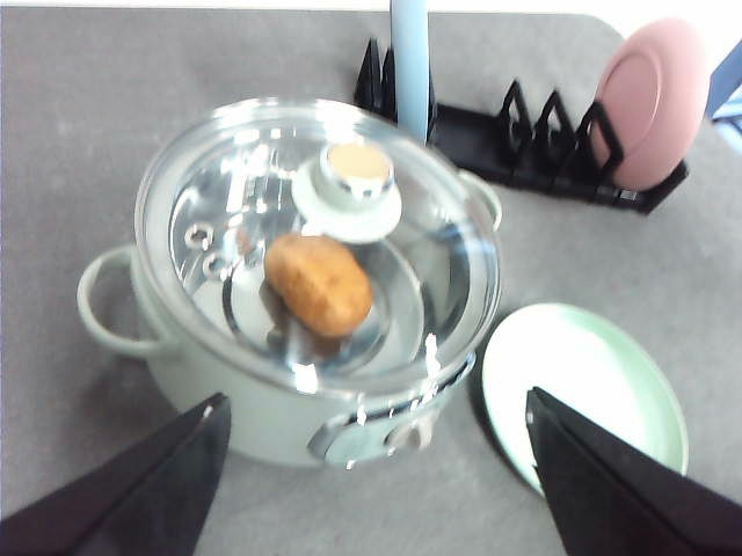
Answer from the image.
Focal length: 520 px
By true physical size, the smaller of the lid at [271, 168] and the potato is the potato.
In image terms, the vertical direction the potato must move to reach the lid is up.
